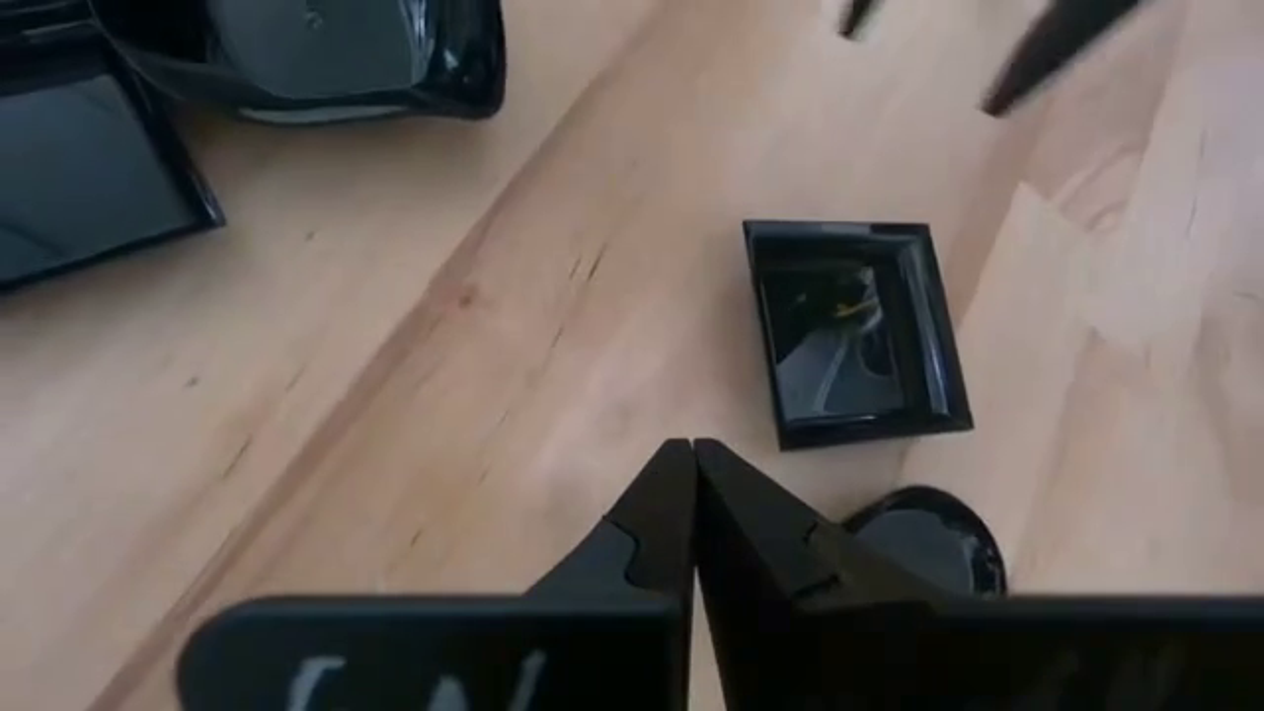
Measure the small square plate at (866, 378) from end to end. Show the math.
Actual size ≈ 6.4 cm
Endpoints: (841, 224), (876, 437)
Size in the image = √((876 - 841)² + (437 - 224)²) = 216 px
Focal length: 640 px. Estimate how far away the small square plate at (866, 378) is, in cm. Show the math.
Distance = focal length · actual size / size in the image = 640 · 6.4 / 216 = 19.0 cm
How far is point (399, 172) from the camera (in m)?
0.165
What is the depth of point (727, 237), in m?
0.189
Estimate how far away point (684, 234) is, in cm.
18.5
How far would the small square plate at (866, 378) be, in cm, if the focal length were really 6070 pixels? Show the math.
Distance = focal length · actual size / size in the image = 6070 · 6.4 / 216 = 179.9 cm
